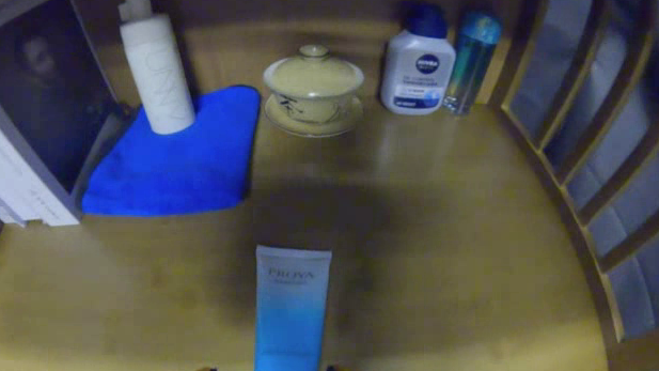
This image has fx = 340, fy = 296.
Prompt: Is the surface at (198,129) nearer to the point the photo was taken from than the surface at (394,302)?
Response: no

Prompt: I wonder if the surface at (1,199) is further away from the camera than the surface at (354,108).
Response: no

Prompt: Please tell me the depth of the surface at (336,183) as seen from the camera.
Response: 11.0 in

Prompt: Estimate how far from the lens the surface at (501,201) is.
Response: 11.0 in

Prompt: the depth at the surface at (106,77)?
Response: 11.0 in

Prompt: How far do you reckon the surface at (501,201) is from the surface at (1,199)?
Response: 16.7 in

